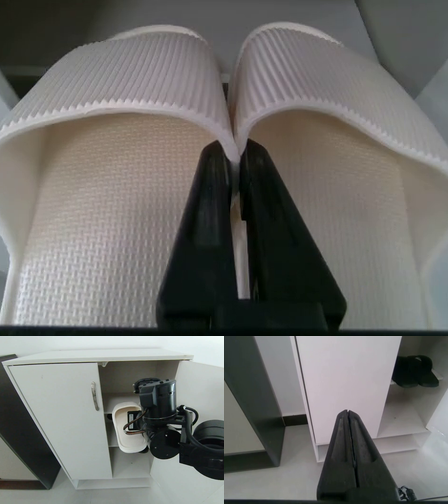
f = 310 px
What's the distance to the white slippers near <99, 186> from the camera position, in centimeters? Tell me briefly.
Close to 19.6 cm.
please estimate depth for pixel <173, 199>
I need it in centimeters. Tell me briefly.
Close to 18.9 cm.
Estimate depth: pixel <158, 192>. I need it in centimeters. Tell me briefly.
It's 19.3 cm away.
